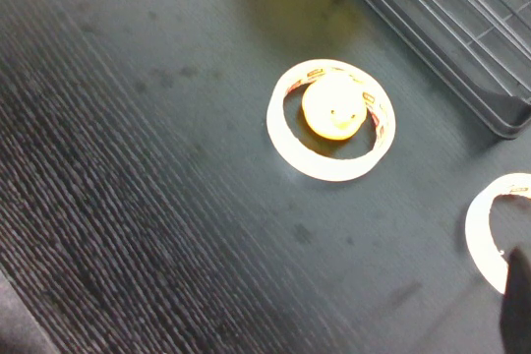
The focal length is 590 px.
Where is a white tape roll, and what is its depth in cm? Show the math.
Position in the image: (318, 166)
Edge pixels: (273, 92), (388, 149)
Size in pixels = √((388 − 273)² + (149 − 92)²) = 128 px
Physical size ≈ 9.3 cm
Distance = focal length × physical size / size in pixels = 590 × 9.3 / 128 = 42.9 cm
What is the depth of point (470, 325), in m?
0.407
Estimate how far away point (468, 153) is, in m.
0.478
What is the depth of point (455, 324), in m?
0.404
